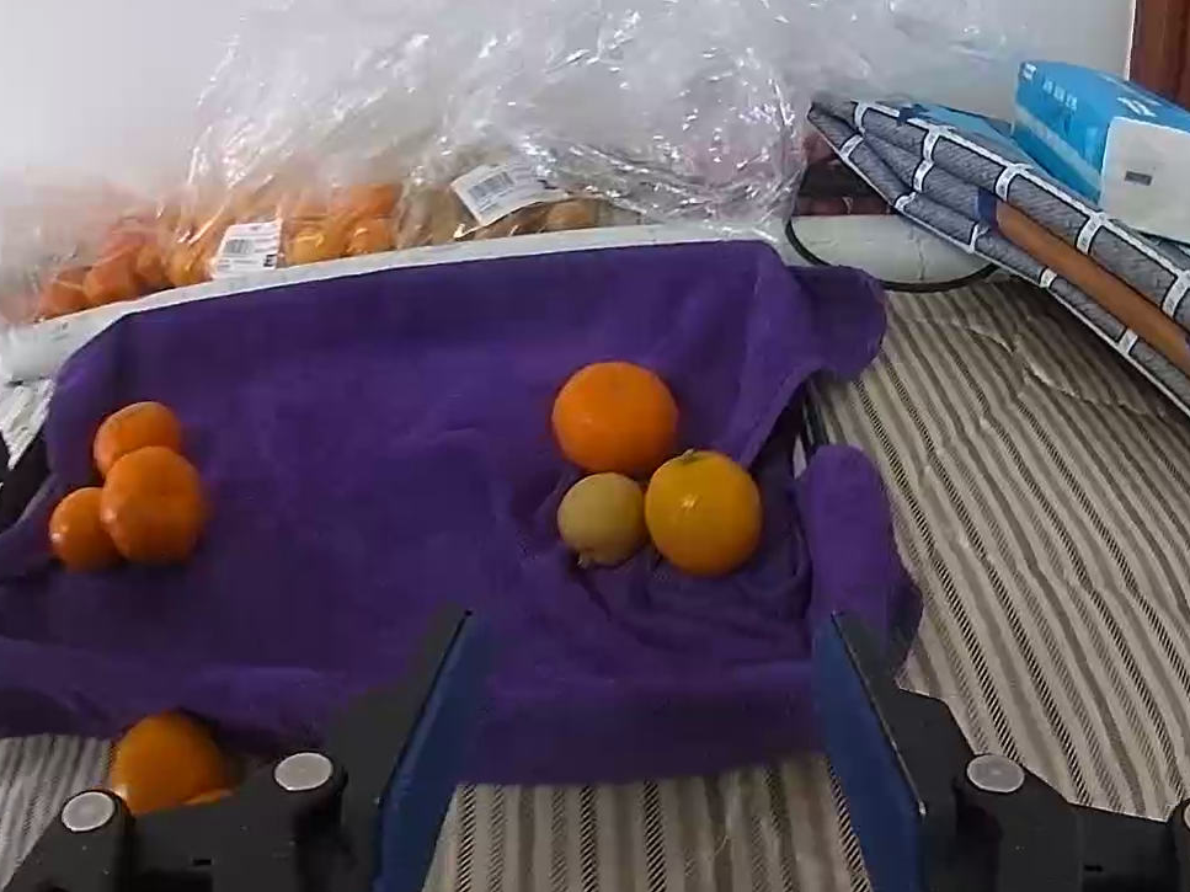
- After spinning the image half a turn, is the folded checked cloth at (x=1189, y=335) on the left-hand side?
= yes
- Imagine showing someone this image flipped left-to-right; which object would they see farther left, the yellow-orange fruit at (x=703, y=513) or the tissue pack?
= the tissue pack
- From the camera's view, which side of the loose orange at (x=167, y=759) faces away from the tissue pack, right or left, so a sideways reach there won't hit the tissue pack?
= left
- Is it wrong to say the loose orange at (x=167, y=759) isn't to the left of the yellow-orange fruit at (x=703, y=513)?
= yes
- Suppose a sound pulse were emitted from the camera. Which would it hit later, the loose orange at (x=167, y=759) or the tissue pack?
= the tissue pack
